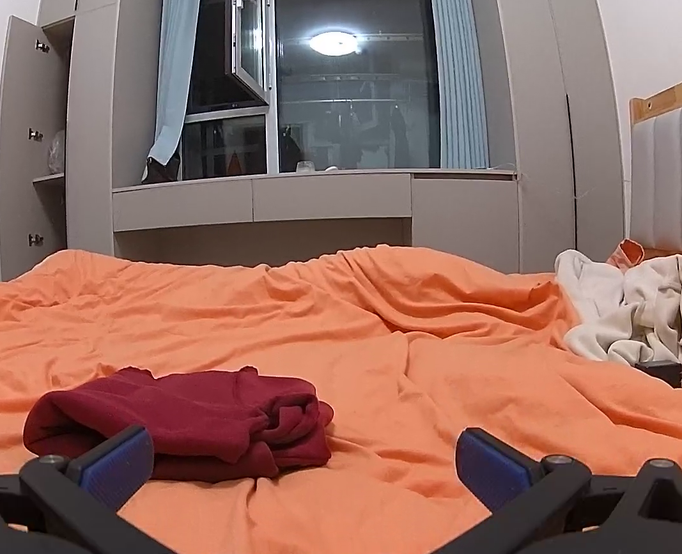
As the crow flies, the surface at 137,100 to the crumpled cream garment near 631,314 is 2.42 metres.
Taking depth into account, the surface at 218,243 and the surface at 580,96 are 1.83 metres apart.
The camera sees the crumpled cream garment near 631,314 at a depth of 0.64 metres.
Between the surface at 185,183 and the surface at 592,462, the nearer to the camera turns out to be the surface at 592,462.
